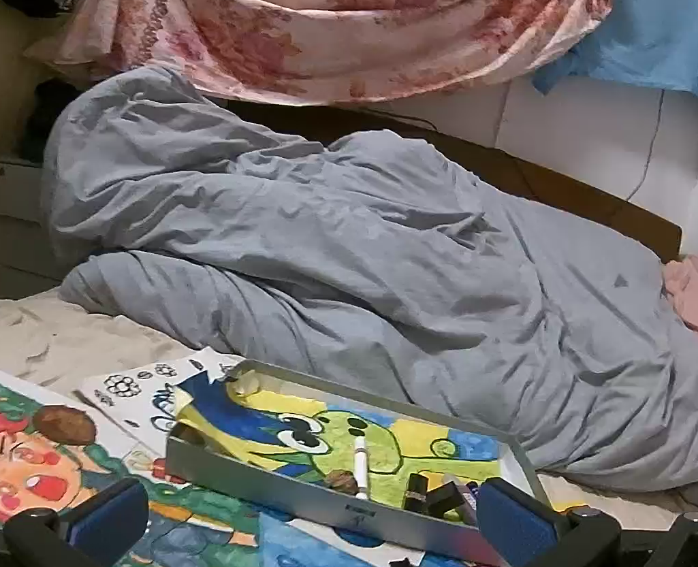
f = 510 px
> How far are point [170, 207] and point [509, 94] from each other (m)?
1.124 m.
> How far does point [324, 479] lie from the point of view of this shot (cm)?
44.2 cm.
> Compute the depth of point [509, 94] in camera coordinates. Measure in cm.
144.7 cm.
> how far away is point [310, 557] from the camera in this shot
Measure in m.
0.331 m.
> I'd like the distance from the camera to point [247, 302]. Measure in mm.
693 mm.
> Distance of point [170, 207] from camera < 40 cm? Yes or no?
No.
